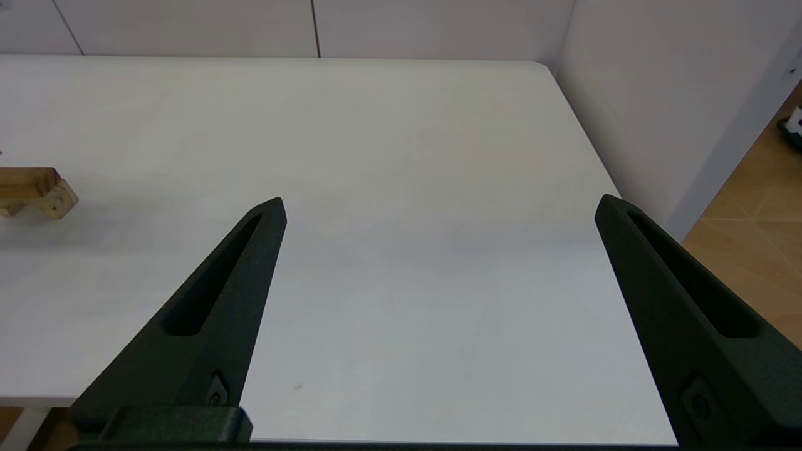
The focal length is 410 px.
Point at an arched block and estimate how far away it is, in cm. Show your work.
Pixel: (52, 200)
Edges: (38, 210), (39, 167)
Span in the image = sqrt((39 - 38)^2 + (210 - 167)^2) = 43 px
Real span: about 3.9 cm
Distance from the camera = focal length * real span / span in the image = 410 * 3.9 / 43 = 37.2 cm
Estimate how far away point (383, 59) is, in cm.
67.4
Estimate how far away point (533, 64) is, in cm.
67.4
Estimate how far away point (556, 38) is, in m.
0.64
